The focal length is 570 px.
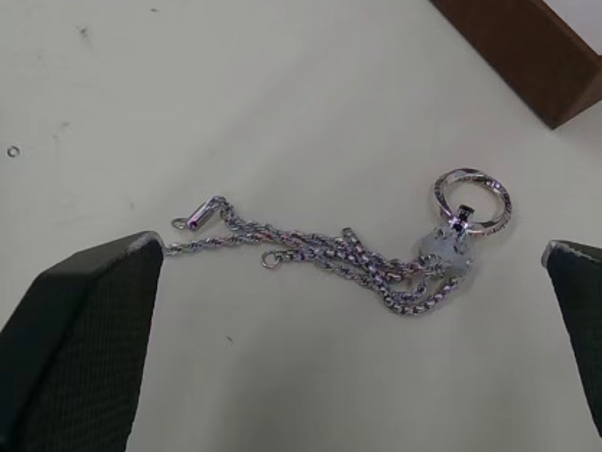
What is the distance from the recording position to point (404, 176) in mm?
146

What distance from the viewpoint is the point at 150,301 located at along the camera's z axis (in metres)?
0.10

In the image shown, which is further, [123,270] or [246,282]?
[246,282]

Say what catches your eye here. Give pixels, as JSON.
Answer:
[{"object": "ring", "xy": [505, 207]}]

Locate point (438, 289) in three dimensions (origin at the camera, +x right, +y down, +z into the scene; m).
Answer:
(0.032, 0.015, 0.134)

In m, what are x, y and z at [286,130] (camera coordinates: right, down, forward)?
(-0.004, -0.026, 0.152)

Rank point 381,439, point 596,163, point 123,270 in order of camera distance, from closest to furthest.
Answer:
1. point 123,270
2. point 381,439
3. point 596,163

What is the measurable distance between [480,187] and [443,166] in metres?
0.01

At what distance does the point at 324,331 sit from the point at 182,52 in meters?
0.09

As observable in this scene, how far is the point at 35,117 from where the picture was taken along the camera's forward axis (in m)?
0.15

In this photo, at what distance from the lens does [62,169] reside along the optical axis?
0.483 ft

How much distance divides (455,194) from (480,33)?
4.8 cm

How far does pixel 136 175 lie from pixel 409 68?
0.08 metres

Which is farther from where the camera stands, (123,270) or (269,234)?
(269,234)

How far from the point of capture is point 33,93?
0.511 ft

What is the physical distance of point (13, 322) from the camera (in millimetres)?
66

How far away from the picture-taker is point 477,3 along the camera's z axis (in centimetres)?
15.0

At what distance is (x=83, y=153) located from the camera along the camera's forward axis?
149mm
